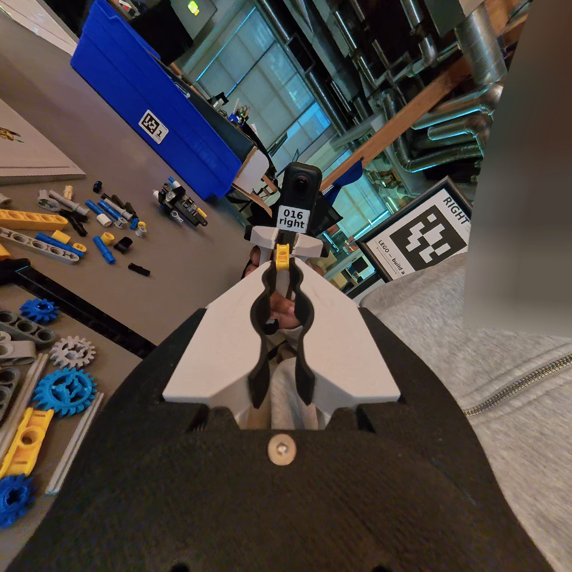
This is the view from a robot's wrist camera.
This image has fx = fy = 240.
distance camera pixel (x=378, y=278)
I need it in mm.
783 mm.
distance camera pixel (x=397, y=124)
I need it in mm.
2514 mm.
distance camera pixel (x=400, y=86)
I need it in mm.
3355 mm.
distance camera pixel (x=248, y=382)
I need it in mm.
68 mm.
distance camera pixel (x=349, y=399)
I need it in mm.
64 mm.
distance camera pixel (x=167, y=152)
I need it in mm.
419 mm.
